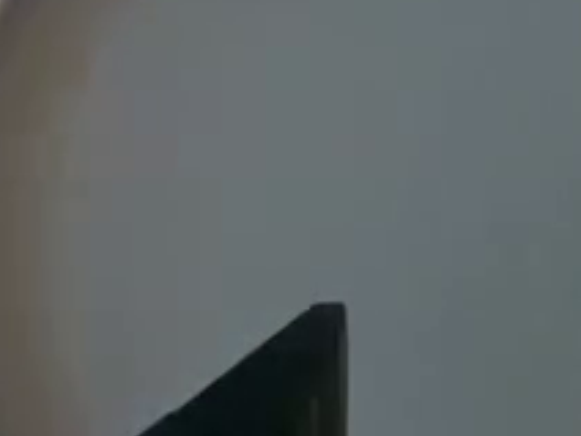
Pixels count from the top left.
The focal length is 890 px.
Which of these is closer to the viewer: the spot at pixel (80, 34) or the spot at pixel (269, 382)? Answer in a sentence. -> Between the spot at pixel (80, 34) and the spot at pixel (269, 382), the one closer to the camera is the spot at pixel (269, 382).
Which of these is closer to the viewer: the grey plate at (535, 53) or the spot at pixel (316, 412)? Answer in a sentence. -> Between the grey plate at (535, 53) and the spot at pixel (316, 412), the one closer to the camera is the spot at pixel (316, 412).
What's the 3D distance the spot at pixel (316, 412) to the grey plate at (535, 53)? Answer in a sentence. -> In the real scene, the spot at pixel (316, 412) and the grey plate at (535, 53) are separated by 5.1 inches, point to point.
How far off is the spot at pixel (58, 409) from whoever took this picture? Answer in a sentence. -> Along the camera's viewing axis, the spot at pixel (58, 409) is 7.7 inches out.
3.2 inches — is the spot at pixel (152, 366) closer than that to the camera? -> no
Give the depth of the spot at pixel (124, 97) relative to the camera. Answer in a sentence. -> Along the camera's viewing axis, the spot at pixel (124, 97) is 7.6 inches out.
